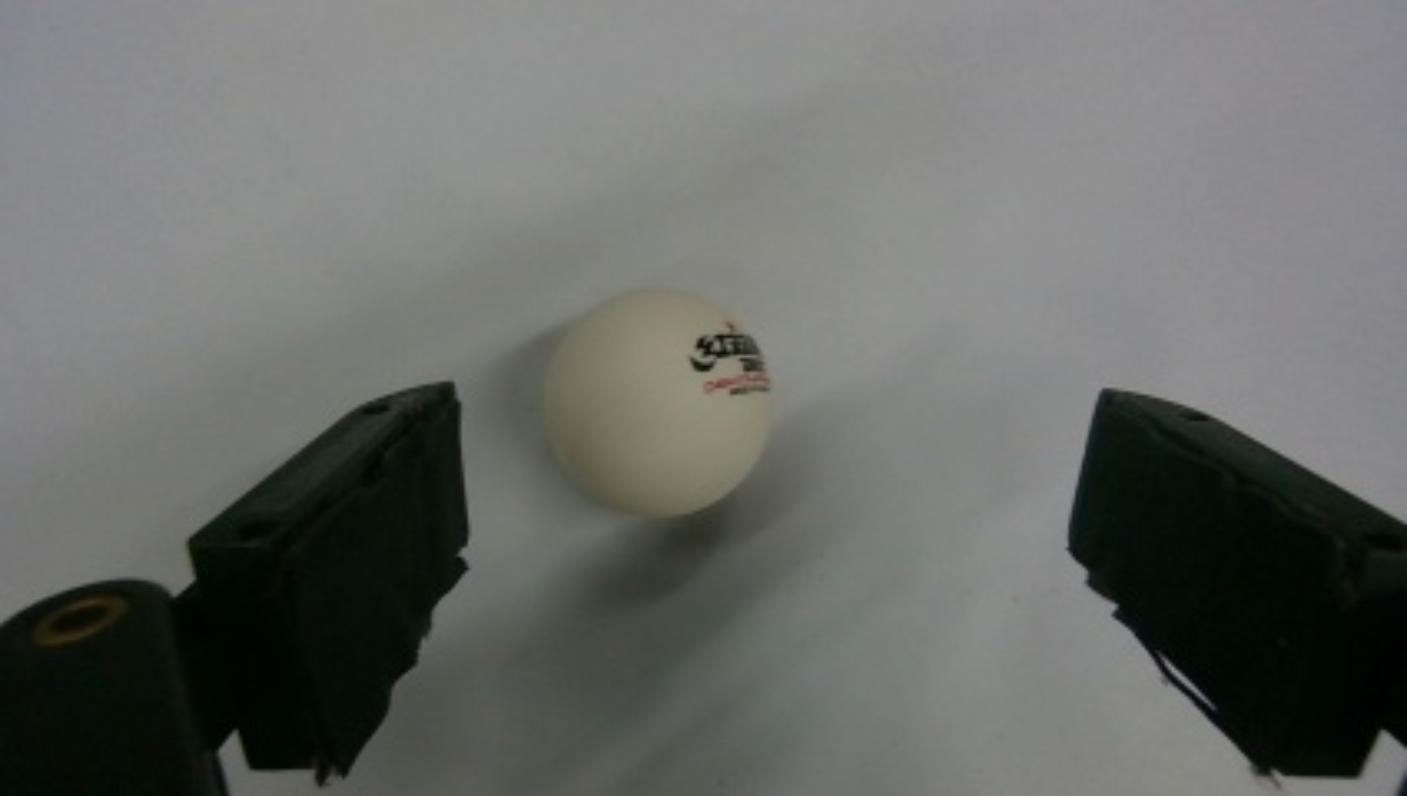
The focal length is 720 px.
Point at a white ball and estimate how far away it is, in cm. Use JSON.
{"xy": [658, 409], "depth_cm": 11.0}
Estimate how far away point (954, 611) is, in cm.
14.4
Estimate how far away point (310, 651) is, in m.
0.063
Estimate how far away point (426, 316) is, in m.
0.148
